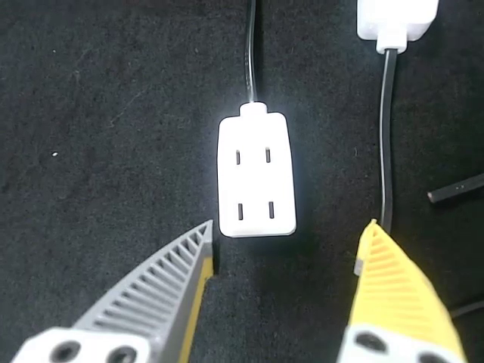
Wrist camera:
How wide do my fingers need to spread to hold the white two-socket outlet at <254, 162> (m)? roughly 0.029 m
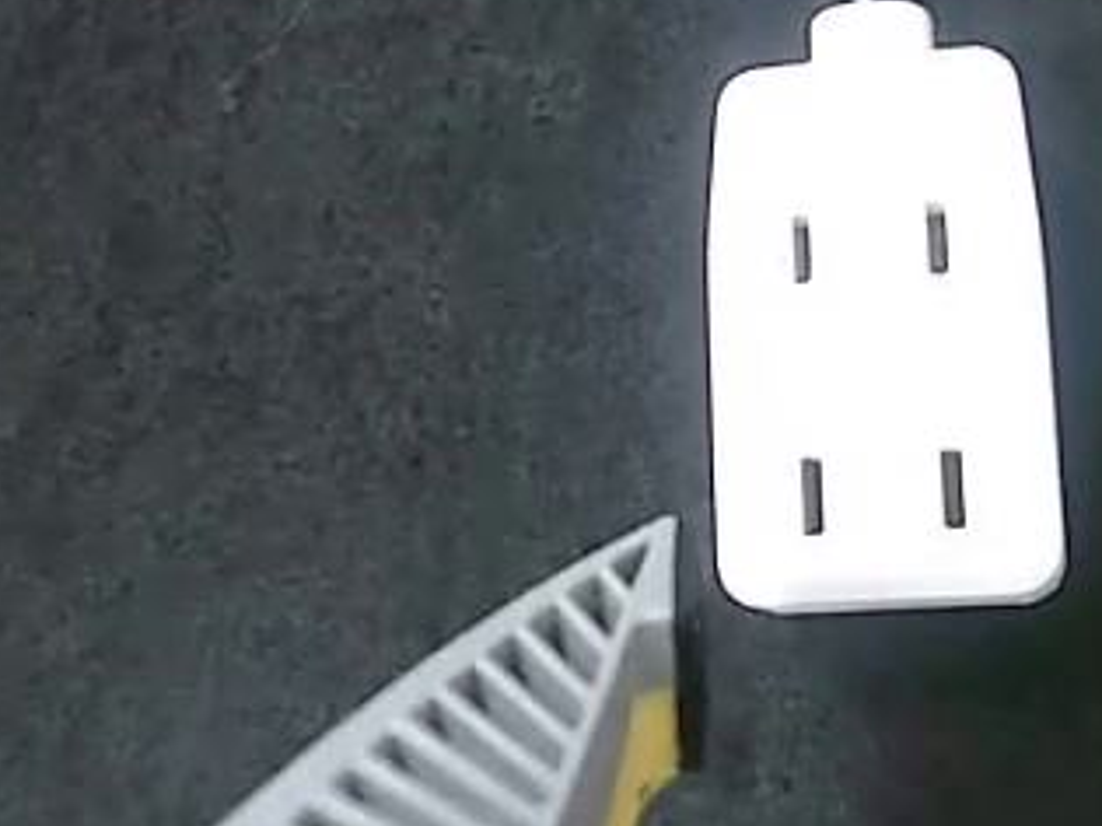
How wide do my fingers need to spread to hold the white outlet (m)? roughly 0.028 m
